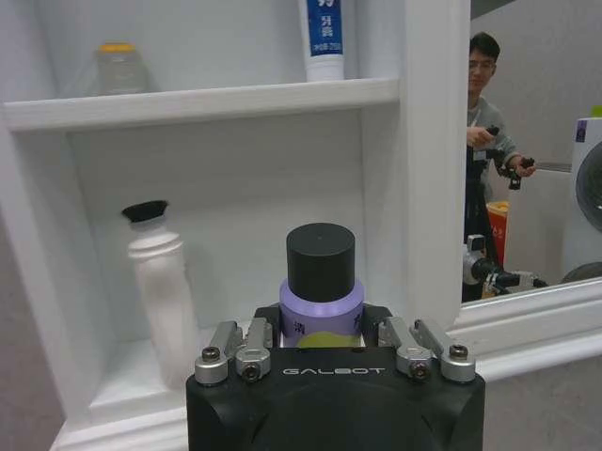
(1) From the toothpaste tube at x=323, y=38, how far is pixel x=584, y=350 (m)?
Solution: 0.366 meters
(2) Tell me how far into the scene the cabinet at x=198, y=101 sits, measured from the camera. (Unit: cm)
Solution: 26.1 centimeters
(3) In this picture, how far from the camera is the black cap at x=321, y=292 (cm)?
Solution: 18.5 centimeters
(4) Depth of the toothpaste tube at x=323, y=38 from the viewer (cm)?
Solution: 29.0 centimeters
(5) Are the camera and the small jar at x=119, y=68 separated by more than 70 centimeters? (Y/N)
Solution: N
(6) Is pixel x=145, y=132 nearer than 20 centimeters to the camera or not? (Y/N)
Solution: N
